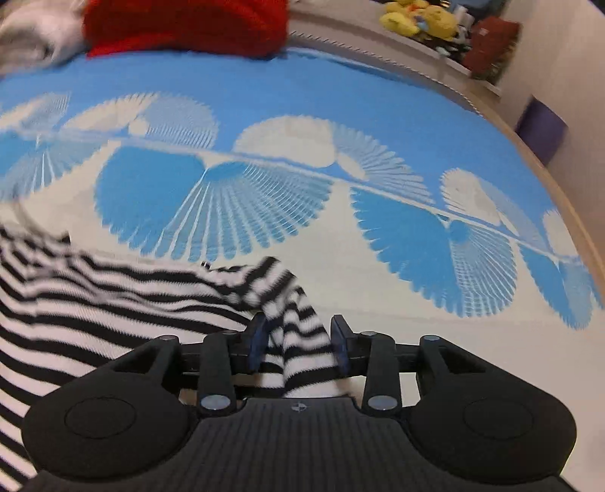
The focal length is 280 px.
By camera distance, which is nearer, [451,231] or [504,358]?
[504,358]

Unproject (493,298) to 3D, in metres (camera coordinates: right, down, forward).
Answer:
(0.225, 0.050, 0.274)

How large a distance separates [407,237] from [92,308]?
0.296m

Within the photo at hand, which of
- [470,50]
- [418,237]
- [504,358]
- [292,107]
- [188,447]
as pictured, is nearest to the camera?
[188,447]

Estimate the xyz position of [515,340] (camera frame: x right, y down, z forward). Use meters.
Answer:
(0.243, 0.097, 0.243)

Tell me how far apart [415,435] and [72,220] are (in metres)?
0.299

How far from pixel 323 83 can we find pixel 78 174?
0.523m

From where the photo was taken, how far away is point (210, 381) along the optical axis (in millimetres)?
66

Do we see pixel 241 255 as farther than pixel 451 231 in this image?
No

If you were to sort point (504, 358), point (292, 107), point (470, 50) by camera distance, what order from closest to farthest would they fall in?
point (504, 358)
point (292, 107)
point (470, 50)

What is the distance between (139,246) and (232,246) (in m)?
0.082

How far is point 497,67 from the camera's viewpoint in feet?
2.682

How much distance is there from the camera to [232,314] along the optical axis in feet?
0.503

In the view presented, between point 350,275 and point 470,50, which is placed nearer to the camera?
point 350,275

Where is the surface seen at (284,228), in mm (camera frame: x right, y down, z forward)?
(-15, -25, 262)

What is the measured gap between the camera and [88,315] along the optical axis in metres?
0.129

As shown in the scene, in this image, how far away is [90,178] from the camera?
0.243 metres

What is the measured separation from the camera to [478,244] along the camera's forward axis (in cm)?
32.7

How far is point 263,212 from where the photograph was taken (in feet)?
0.880

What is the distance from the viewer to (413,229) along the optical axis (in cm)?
30.7

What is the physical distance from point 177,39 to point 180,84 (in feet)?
0.896

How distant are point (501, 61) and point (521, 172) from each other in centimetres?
72.3

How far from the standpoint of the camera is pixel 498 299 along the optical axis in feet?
0.901
